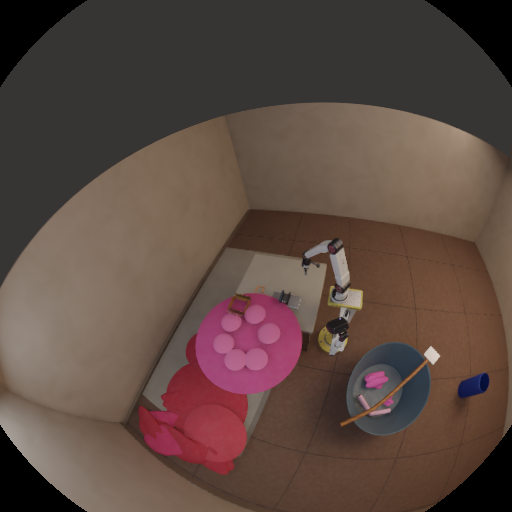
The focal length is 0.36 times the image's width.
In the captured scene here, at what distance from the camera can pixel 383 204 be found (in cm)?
283.9

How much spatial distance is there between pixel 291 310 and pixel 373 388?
1.417 meters

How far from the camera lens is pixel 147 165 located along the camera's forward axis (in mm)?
1681

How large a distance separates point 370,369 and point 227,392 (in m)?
1.659

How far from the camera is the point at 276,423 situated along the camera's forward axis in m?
1.388

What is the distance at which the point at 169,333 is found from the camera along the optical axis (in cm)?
233.7

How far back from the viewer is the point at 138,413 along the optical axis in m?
1.517

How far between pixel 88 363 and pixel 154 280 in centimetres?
135.2

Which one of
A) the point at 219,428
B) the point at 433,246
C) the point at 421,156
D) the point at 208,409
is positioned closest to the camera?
the point at 219,428

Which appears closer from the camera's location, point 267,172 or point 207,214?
point 207,214

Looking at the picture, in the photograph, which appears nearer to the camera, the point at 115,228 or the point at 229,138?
the point at 115,228

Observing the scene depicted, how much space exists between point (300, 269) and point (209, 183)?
2.024 metres

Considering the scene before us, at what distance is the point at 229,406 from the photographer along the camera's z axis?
1573 millimetres

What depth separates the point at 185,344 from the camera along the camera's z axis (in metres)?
2.231

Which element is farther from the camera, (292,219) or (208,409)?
(292,219)

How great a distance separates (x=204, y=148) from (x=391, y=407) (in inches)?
168.05

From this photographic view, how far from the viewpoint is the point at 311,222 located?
3.482 metres

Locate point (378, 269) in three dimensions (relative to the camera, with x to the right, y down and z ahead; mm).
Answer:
(1898, 209, 2427)

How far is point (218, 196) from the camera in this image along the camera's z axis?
120.65 inches

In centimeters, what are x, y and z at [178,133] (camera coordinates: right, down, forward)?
(-103.6, -163.7, 194.3)

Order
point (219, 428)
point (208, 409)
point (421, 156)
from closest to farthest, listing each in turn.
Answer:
1. point (219, 428)
2. point (208, 409)
3. point (421, 156)

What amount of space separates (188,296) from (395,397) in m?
3.161

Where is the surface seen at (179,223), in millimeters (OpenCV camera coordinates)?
(-1044, -443, 2350)
